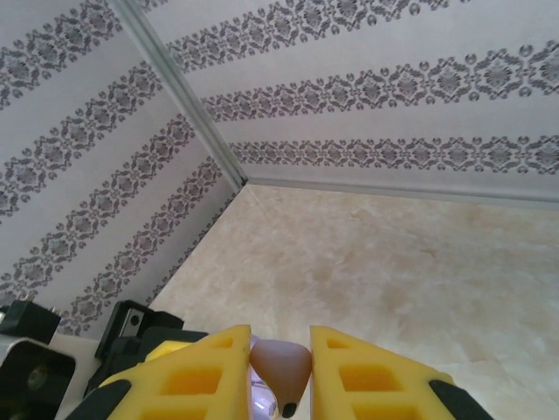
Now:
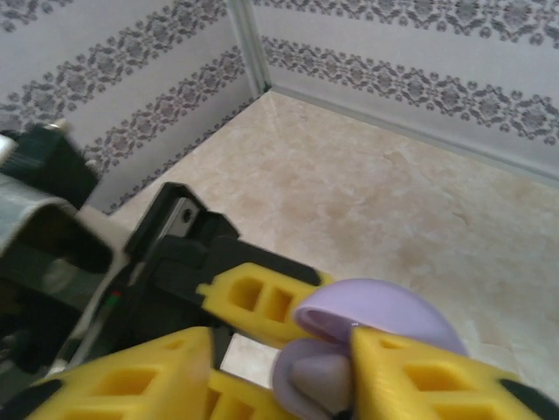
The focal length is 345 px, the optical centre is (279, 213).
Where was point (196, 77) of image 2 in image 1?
[181, 190]
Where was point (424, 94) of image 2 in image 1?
[368, 156]
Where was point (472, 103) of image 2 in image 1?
[407, 155]
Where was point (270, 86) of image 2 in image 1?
[246, 179]
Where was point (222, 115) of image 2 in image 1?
[211, 214]
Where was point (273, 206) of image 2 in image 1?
[268, 285]
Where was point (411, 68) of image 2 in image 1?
[351, 140]
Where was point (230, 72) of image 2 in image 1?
[209, 178]
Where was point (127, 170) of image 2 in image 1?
[137, 285]
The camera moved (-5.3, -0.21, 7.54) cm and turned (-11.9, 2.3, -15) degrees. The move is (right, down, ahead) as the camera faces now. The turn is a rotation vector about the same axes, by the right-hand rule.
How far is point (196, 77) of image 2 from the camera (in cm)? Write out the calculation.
Same point in image 1: (181, 190)
Lens distortion: small
Corrected for the turn = (181, 190) rotated by (11.9, -2.3, 15) degrees = (181, 88)
Shift in x = 181 - 196 = -15 px
Pixels from centre = 181 - 279 = -98 px
Depth = (focal length × move right - pixels from centre × move ahead) / shift = (345 × (-5.3) - (-98) × 7.54) / (-15) = (-1828.5 - (-738.92)) / (-15) = -1089.58 / (-15) = 72.6 cm
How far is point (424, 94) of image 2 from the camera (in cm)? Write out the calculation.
Same point in image 1: (368, 156)
Lens distortion: small
Corrected for the turn = (368, 156) rotated by (11.9, -2.3, 15) degrees = (379, 105)
Shift in x = 379 - 424 = -45 px
Pixels from centre = 379 - 279 = 100 px
Depth = (focal length × move right - pixels from centre × move ahead) / shift = (345 × (-5.3) - 100 × 7.54) / (-45) = (-1828.5 - 754) / (-45) = -2582.5 / (-45) = 57.4 cm
